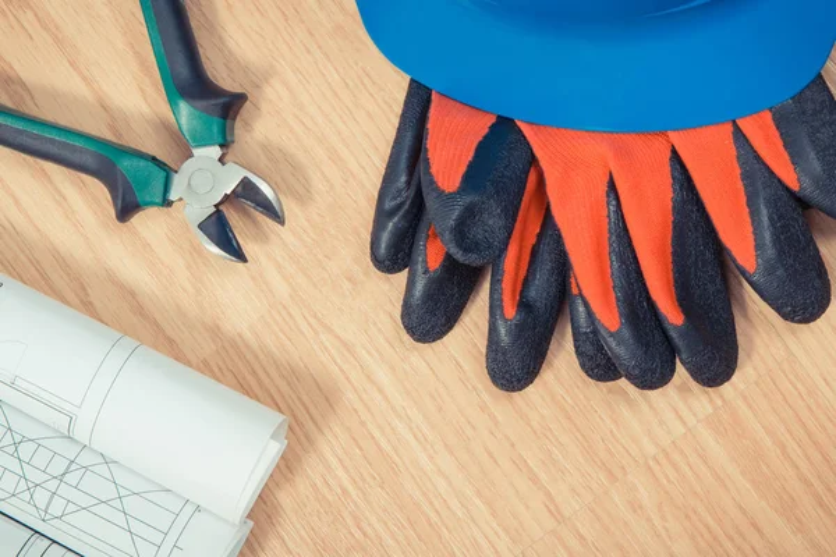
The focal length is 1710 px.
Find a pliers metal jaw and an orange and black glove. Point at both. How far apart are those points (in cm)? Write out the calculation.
Pliers metal jaw: at (213, 192), depth ≈ 64.2 cm
Orange and black glove: at (471, 227), depth ≈ 60.5 cm
Offset in the image plane ≈ 9.7 cm
Depth offset = 64.2 − 60.5 = 3.7 cm
Total distance = √(offset in the image plane² + depth offset²) = √(9.7² + 3.7²) = 10.4 cm
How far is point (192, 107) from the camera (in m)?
0.639
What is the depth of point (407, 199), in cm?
62.8
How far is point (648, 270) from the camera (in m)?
0.614
